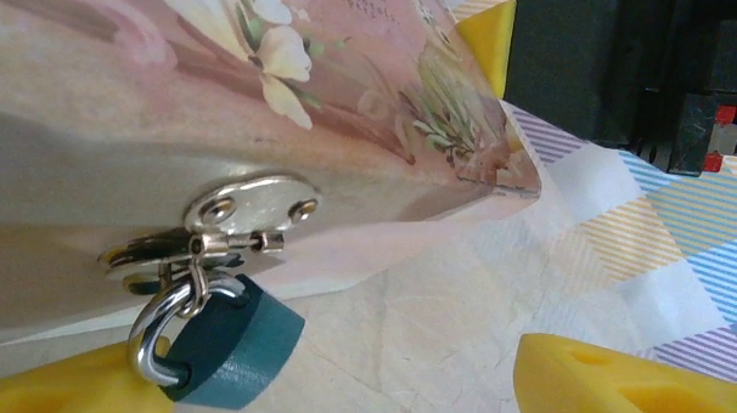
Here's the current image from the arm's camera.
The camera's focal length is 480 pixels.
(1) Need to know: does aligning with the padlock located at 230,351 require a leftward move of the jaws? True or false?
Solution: true
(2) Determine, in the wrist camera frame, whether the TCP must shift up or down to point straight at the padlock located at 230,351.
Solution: up
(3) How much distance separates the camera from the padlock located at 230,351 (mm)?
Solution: 74 mm
